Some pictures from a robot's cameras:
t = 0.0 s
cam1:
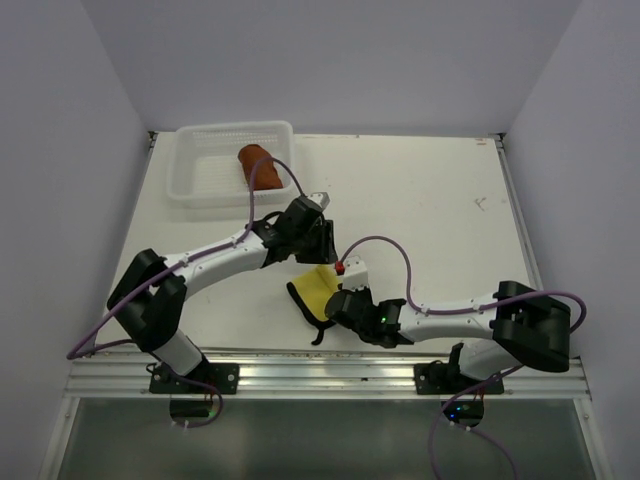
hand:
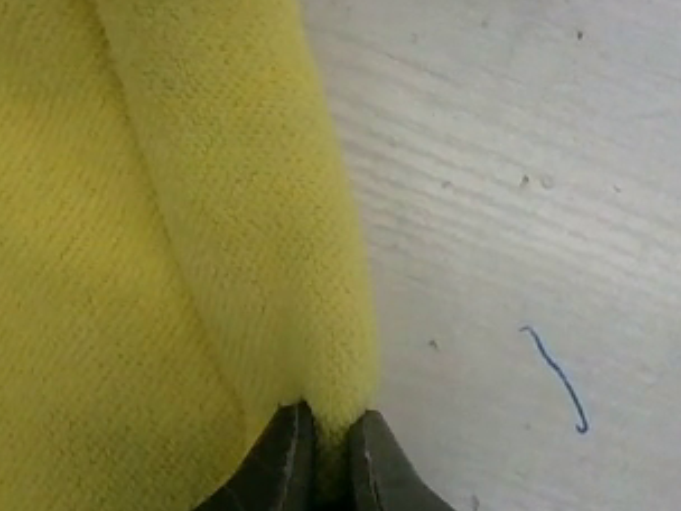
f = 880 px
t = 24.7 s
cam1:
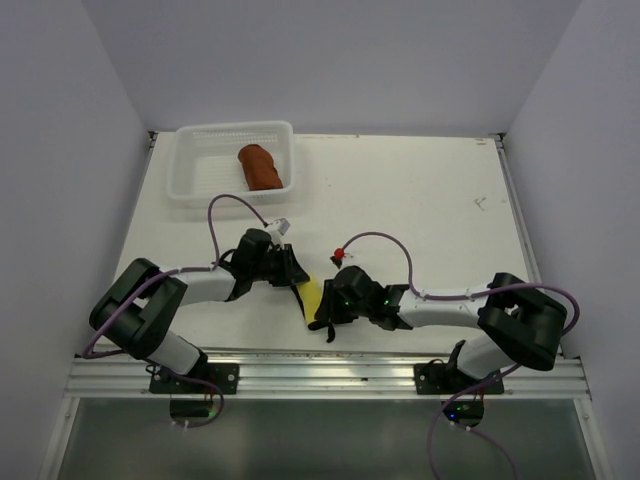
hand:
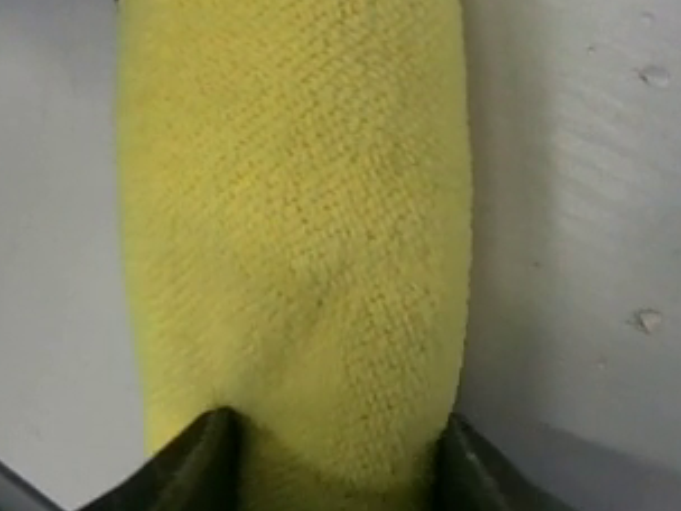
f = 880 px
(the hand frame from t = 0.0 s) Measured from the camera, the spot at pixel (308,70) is 15.6 cm away.
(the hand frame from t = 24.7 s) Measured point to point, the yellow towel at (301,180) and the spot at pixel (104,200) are 7.3 cm apart.
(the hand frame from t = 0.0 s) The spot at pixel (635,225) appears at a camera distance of 17.3 cm.
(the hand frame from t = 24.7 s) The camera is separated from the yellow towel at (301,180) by 13.0 cm.
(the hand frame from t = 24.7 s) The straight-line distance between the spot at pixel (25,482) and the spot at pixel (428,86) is 16.2 cm.
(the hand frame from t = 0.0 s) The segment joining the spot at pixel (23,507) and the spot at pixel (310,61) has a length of 9.4 cm.
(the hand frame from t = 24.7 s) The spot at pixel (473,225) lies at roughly 14.4 cm from the camera.
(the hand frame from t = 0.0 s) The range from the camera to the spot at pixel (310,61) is 15.8 cm.
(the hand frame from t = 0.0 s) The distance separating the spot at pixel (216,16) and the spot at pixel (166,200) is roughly 3.2 cm.
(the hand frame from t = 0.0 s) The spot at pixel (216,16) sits 15.3 cm from the camera.
